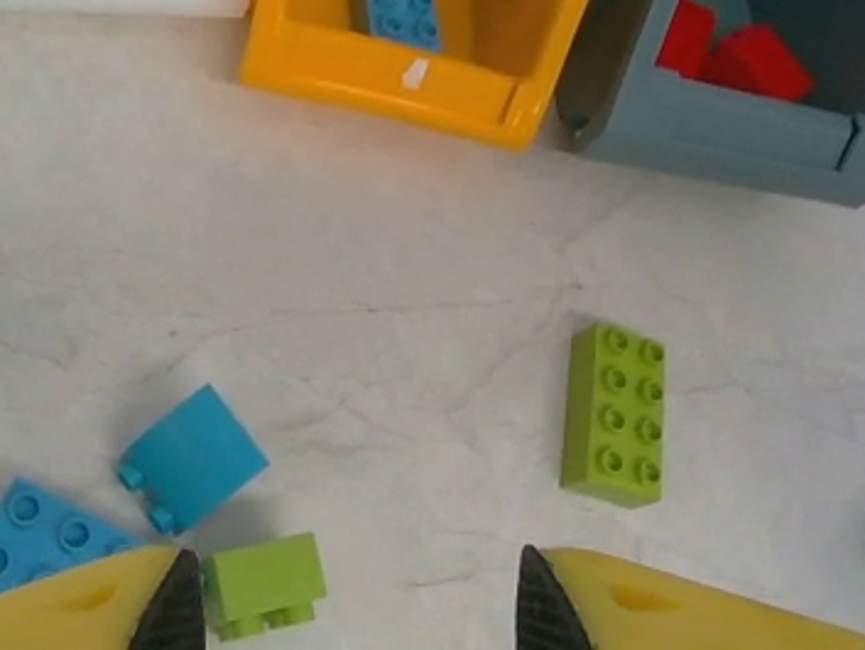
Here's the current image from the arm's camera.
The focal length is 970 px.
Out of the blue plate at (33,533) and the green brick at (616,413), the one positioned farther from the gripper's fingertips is the green brick.
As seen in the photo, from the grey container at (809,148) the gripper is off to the left.
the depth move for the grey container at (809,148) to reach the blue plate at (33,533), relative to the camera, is closer
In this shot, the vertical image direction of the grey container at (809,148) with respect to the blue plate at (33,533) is up.
